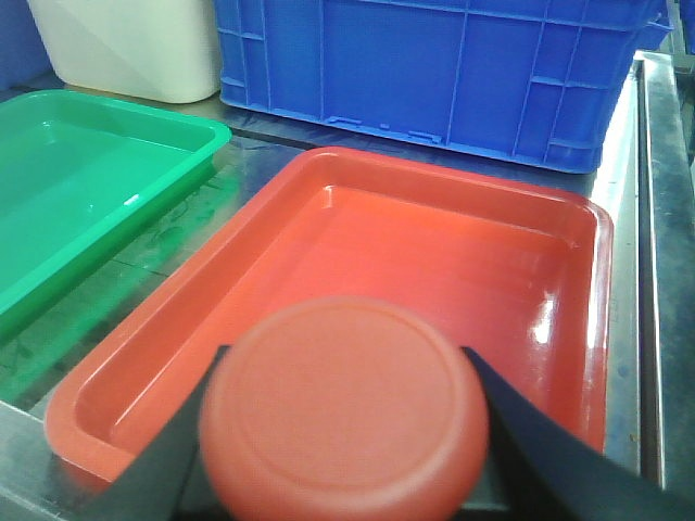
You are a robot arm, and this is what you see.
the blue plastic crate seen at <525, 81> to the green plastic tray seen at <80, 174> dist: 16.4 inches.
